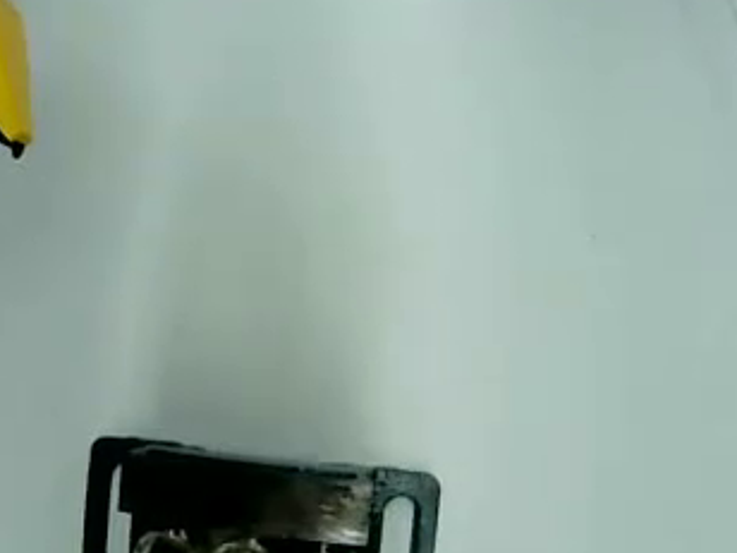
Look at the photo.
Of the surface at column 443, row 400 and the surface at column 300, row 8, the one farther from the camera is the surface at column 300, row 8.
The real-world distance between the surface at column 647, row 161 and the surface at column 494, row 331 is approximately 14cm.
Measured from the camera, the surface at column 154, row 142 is 22cm away.
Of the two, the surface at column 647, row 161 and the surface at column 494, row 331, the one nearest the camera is the surface at column 494, row 331.
